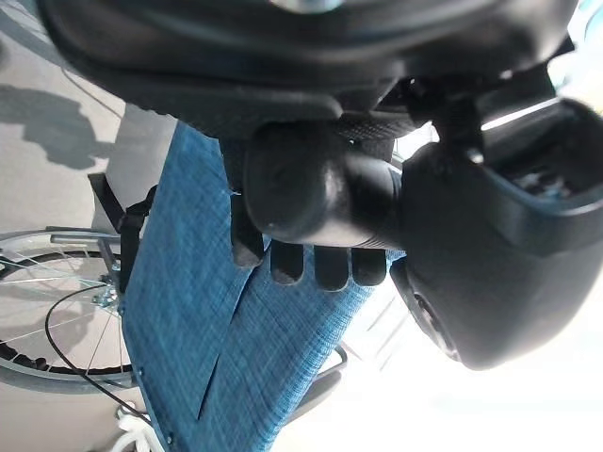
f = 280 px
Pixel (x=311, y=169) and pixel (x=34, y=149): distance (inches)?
32.0

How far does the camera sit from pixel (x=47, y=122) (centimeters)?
58.7

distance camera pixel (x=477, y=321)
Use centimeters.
6.3

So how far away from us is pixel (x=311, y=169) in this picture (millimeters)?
64

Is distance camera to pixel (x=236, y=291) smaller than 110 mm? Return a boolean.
false

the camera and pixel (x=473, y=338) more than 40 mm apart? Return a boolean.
true

